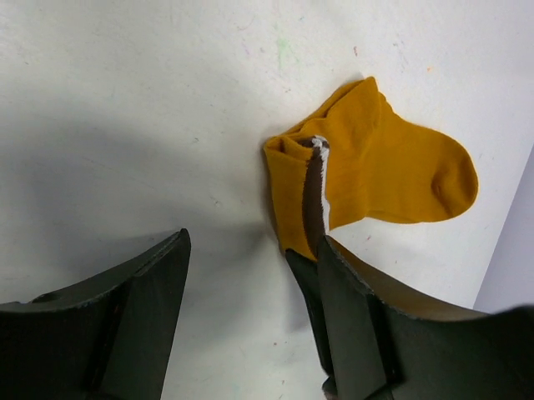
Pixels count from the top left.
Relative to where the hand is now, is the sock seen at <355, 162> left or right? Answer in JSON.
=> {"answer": "right"}
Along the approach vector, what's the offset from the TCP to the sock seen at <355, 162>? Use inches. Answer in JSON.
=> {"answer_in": 2.9}
